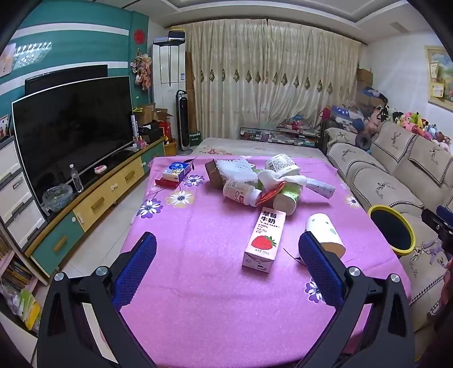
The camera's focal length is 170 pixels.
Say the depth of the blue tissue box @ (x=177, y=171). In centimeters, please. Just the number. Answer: 48.3
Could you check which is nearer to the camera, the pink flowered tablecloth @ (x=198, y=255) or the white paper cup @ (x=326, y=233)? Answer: white paper cup
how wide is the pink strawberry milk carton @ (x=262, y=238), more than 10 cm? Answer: no
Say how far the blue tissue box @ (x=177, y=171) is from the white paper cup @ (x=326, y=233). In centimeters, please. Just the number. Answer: 40.3
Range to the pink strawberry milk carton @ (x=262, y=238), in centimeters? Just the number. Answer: 27.3
